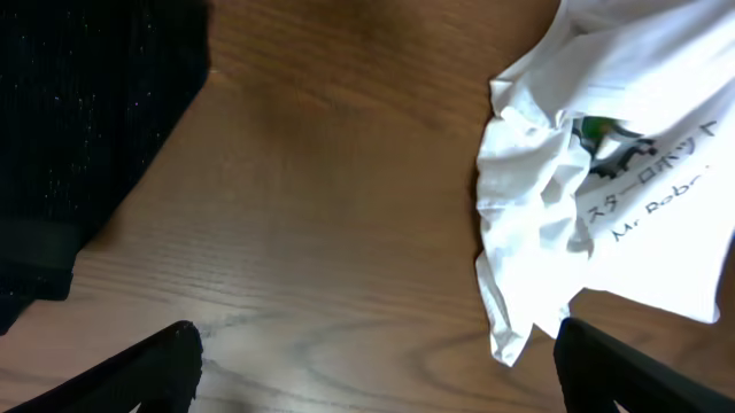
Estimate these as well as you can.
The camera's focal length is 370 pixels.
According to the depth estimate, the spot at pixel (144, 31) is 0.241 meters from the camera.
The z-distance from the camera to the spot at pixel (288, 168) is 0.316 meters.
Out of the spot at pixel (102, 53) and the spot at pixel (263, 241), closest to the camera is the spot at pixel (102, 53).
